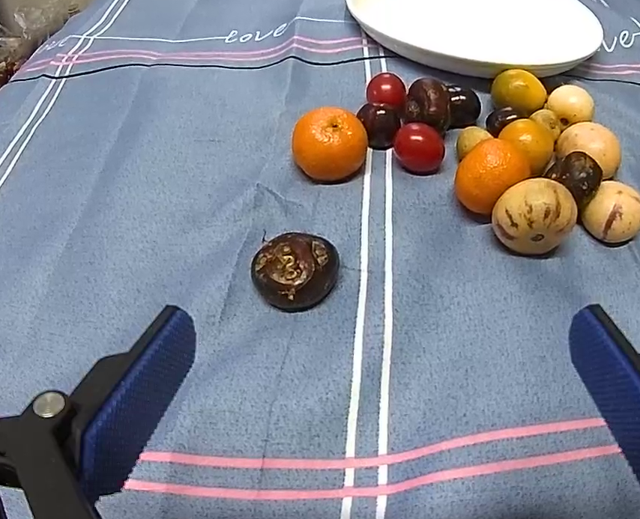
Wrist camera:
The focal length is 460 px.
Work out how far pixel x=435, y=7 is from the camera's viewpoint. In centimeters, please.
Close to 42.0 centimeters.

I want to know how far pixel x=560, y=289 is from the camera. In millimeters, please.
Close to 217 millimeters.

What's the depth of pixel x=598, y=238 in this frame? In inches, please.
I'd say 9.1 inches.

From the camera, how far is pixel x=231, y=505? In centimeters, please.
About 16.7 centimeters from the camera.

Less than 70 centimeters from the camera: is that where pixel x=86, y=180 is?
yep

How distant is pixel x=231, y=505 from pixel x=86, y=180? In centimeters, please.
Roughly 23.7 centimeters.

